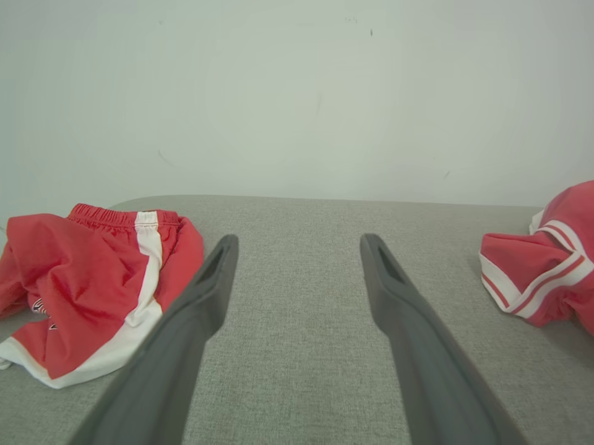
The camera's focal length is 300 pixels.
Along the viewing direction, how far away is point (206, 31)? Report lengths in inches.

around 20.9 inches

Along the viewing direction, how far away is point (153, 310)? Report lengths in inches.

around 8.9 inches

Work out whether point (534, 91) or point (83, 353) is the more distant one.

point (534, 91)

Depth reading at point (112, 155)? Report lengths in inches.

around 24.9 inches

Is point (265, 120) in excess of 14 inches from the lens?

yes

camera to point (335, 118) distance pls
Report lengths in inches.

around 22.9 inches

